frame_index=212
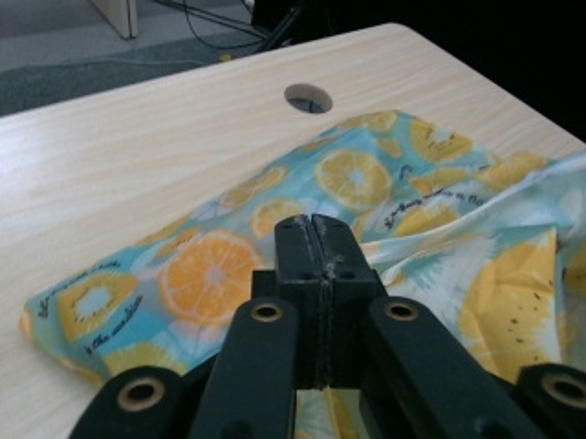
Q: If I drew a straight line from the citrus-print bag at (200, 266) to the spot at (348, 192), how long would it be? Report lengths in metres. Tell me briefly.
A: Around 0.101 metres.
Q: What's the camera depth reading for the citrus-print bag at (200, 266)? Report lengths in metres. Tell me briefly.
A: The citrus-print bag at (200, 266) sits about 0.198 metres away.
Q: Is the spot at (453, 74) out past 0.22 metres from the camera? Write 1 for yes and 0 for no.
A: 1
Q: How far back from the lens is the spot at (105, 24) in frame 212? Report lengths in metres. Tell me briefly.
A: About 1.554 metres.
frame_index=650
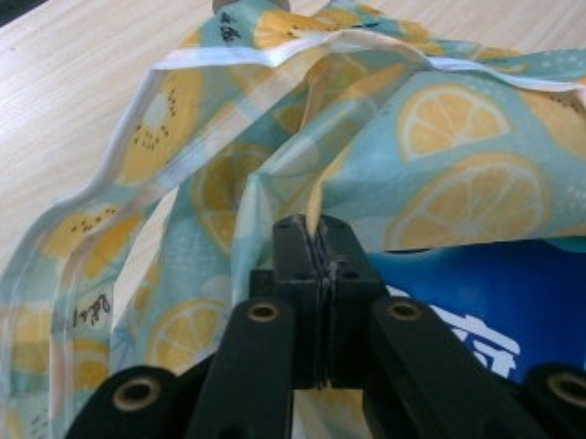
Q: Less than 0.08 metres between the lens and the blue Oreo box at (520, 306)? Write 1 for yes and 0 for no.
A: 0
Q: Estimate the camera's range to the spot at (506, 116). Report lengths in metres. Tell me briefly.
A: About 0.106 metres from the camera.
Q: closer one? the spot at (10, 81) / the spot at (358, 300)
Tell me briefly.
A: The spot at (358, 300).
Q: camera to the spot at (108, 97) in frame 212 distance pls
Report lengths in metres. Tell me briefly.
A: Depth: 0.338 metres.
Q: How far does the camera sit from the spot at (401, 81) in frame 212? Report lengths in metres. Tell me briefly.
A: Its depth is about 0.465 metres.
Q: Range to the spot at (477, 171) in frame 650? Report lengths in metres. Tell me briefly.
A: It's 0.103 metres away.
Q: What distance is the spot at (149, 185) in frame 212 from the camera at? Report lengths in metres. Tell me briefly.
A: Estimated at 0.287 metres.
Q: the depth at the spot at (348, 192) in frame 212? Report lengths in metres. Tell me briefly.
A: It's 0.244 metres away.
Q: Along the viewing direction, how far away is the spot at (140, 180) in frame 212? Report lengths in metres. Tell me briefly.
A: 0.288 metres, roughly.
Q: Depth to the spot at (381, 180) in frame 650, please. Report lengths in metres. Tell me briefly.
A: I'd say 0.103 metres.
